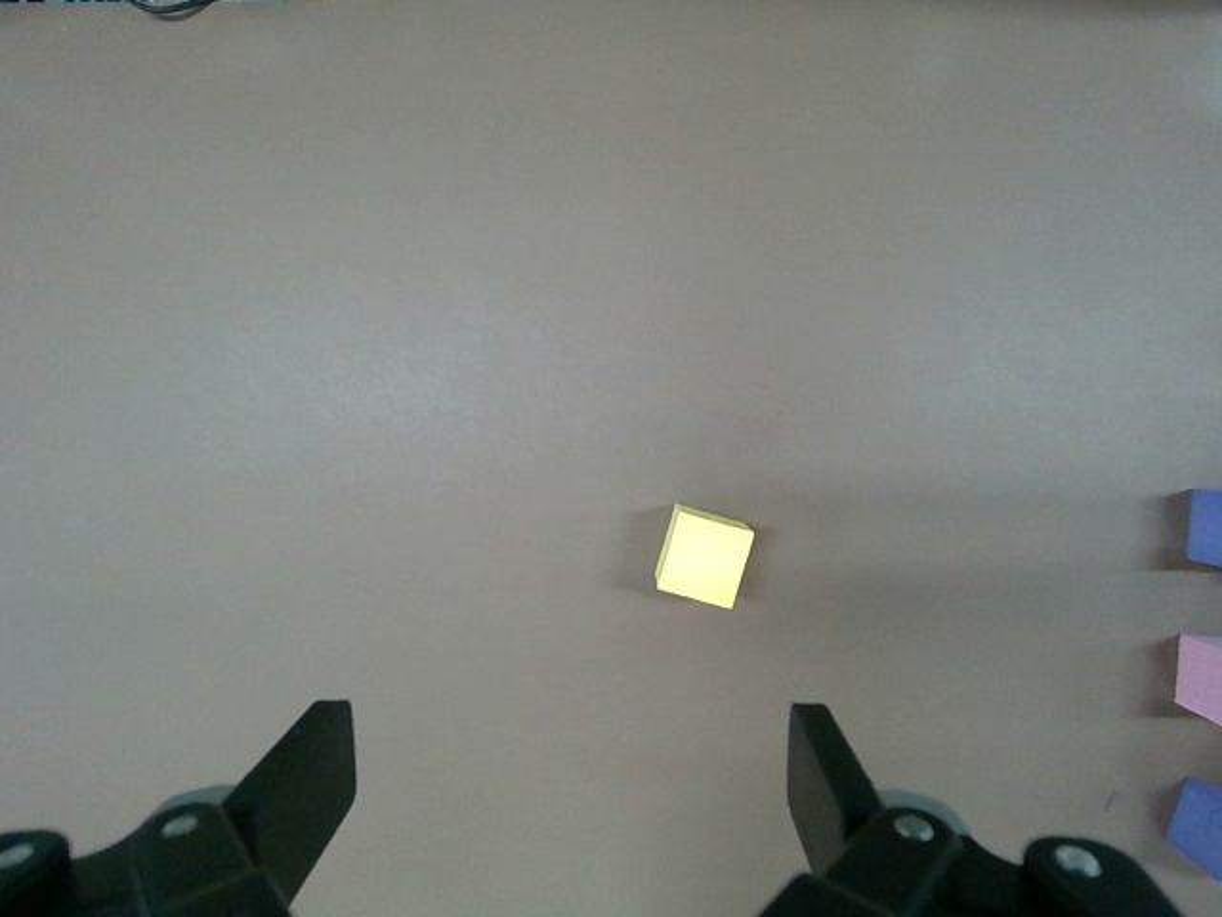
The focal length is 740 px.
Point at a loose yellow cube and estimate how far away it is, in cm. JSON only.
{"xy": [705, 556], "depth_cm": 56.9}
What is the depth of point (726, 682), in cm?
63.6
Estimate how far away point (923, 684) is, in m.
0.632
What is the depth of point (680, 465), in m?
0.627
